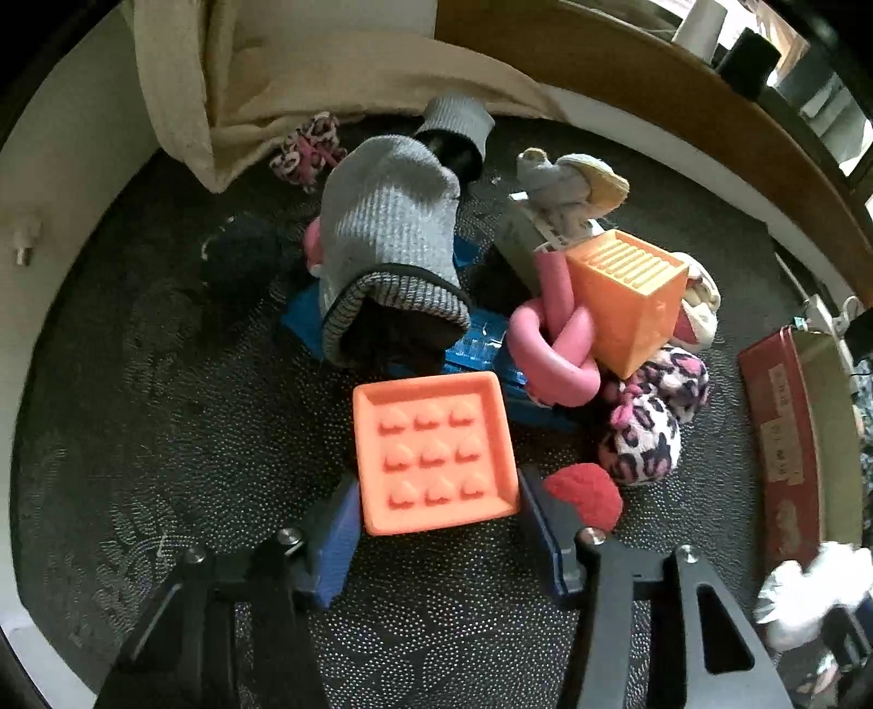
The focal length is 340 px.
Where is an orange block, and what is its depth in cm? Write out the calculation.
Pixel: (431, 439)
Endpoints: (358, 461), (510, 442)
Size in pixels = sqrt((510 - 358)^2 + (461 - 442)^2) = 153 px
True size ≈ 5.3 cm
Distance = focal length * true size / size in pixels = 340 * 5.3 / 153 = 11.8 cm
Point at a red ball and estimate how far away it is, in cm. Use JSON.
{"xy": [586, 486], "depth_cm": 12.5}
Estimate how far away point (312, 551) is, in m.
0.074
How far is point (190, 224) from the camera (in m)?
0.203
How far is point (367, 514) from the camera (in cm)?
10.5
